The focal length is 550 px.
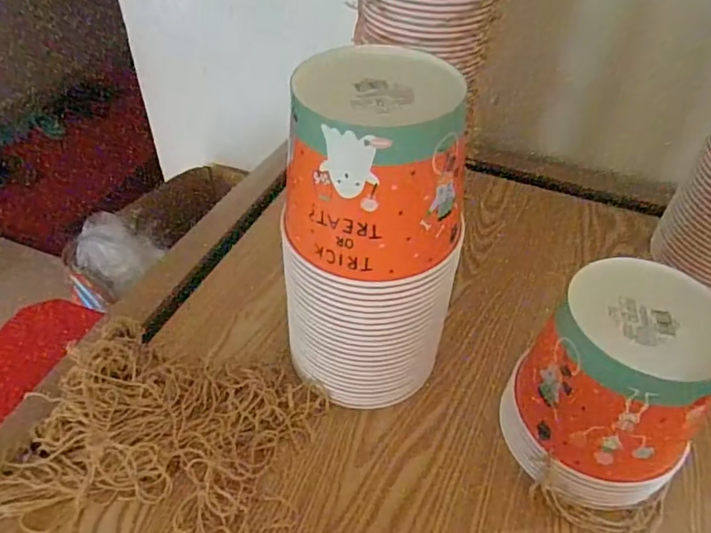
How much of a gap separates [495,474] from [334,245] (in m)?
0.284

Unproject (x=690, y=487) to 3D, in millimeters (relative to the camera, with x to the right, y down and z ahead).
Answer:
(319, 211, 520)

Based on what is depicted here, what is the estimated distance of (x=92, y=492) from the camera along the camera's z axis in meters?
0.486

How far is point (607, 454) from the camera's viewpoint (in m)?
0.453

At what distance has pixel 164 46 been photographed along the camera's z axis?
1.180 m

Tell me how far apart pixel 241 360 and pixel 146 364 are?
0.325ft

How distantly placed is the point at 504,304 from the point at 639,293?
23.4 cm

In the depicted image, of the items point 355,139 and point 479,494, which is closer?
point 355,139

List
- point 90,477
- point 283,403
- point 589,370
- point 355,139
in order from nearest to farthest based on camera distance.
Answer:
point 355,139 < point 589,370 < point 90,477 < point 283,403

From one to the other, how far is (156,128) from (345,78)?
985 mm

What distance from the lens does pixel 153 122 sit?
4.161ft

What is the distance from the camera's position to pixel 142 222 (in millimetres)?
1142

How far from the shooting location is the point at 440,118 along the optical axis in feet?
1.246

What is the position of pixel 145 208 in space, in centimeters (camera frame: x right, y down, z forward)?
(-45.4, -12.4, 117.8)

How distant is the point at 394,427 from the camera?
0.559 metres

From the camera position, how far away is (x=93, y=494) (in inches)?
19.17

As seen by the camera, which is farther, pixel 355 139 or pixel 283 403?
pixel 283 403

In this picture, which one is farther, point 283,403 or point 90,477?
point 283,403

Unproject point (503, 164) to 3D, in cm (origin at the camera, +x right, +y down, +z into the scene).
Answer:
(24.7, -16.9, 91.1)

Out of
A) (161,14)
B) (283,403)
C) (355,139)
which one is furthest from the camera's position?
(161,14)

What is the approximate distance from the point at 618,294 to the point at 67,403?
51.9 centimetres

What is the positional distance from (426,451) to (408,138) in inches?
12.71

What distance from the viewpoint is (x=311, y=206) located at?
1.377 ft
